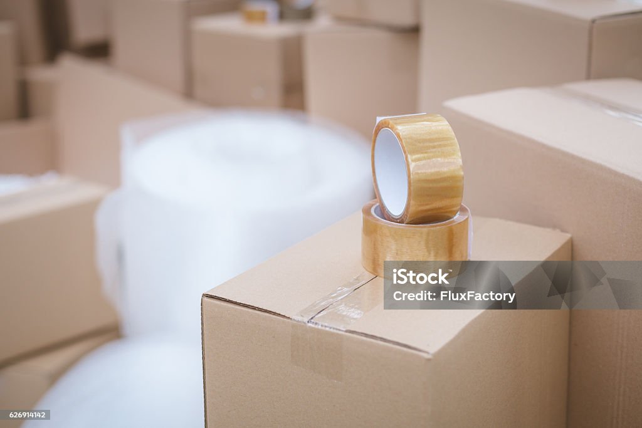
### Which lies at the greater depth: the white tape core located at (x=390, y=172) or the roll of foam wrap located at (x=219, y=206)?
The roll of foam wrap

### How long is the white tape core located at (x=390, y=172) in actual size?
About 0.080 metres

